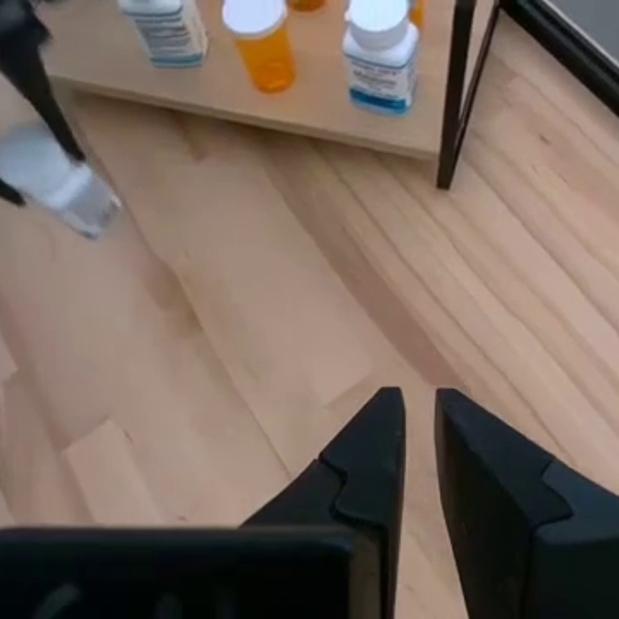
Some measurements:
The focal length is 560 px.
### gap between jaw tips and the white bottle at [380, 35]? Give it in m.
0.324 meters

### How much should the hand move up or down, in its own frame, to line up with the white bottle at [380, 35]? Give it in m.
up: 0.097 meters

